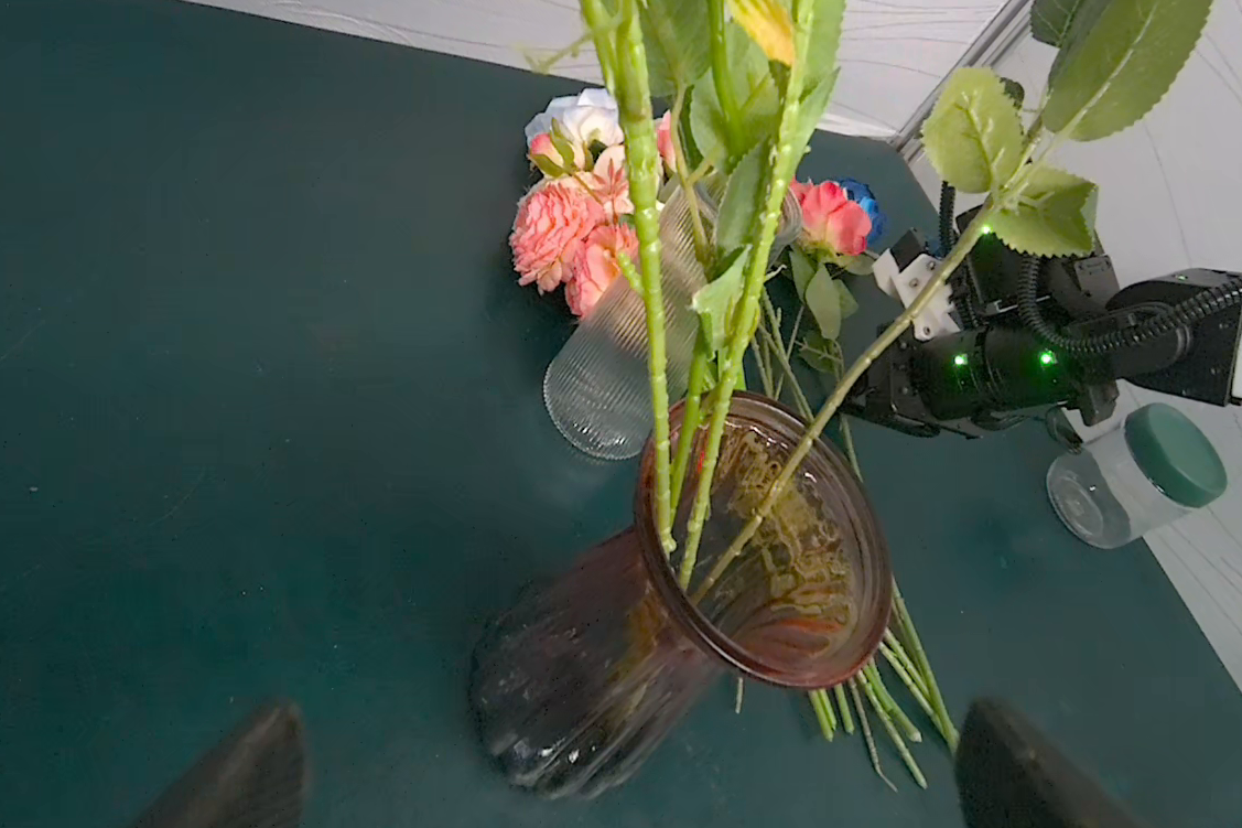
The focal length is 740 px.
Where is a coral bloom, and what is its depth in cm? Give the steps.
Location: (555, 215)
Edge pixels: (519, 279), (579, 182)
Apparent span = √((579 - 519)² + (279 - 182)²) = 114 px
Actual span ≈ 7.5 cm
Depth = focal length × actual span / apparent span = 740 × 7.5 / 114 = 48.7 cm
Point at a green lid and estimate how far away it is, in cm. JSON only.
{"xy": [1173, 453], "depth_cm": 59.5}
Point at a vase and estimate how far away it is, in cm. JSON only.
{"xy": [607, 651], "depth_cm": 28.5}
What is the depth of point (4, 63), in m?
0.463
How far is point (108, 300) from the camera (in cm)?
41.0
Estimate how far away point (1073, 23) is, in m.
0.259
